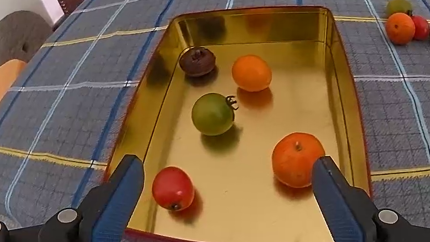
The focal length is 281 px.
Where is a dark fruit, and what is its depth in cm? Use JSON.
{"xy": [198, 62], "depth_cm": 28.9}
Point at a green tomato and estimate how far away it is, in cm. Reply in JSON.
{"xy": [213, 114], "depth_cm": 22.6}
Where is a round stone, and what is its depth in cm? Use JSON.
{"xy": [16, 42], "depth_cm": 124.1}
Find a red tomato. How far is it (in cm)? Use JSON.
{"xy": [173, 189], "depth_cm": 18.4}
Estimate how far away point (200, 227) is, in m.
0.189
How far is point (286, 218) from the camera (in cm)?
18.4
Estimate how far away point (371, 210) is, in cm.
6.9
